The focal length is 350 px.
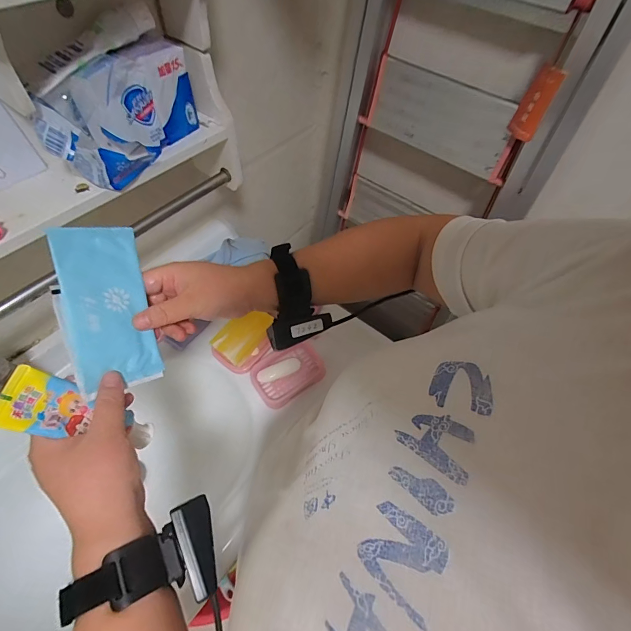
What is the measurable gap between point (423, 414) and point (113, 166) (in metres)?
0.415

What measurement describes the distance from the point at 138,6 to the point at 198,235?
1.293ft

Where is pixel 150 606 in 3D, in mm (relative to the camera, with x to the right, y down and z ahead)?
(-112, 197, 236)

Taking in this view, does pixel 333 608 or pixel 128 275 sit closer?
pixel 333 608

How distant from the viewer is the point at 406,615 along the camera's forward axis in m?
0.147

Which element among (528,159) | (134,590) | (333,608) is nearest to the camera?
(333,608)

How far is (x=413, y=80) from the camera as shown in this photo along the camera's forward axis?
59.6 centimetres

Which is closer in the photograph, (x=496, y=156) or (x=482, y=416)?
(x=482, y=416)

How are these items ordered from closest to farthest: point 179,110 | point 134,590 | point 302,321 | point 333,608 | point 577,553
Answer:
1. point 577,553
2. point 333,608
3. point 134,590
4. point 302,321
5. point 179,110

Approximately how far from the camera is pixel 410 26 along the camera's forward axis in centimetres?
55.7

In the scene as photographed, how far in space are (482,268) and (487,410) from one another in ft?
0.436

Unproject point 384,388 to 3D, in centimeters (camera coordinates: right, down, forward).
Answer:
(4.9, 5.2, 24.9)

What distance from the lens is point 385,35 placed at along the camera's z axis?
578 mm

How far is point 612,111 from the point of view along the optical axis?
46.8cm

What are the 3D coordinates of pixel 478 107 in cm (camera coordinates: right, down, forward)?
(26.2, -33.4, 56.4)

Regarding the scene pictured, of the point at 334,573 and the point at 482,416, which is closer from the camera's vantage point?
the point at 334,573

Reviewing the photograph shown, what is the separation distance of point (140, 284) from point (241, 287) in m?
0.092

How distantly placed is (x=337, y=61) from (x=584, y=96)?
46.1cm

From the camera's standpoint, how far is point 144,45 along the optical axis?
1.327 ft

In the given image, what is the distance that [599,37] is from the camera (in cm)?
42.4

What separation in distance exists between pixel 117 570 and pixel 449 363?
26.1cm

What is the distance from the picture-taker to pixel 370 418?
0.234m

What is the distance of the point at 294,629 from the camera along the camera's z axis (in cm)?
16.9
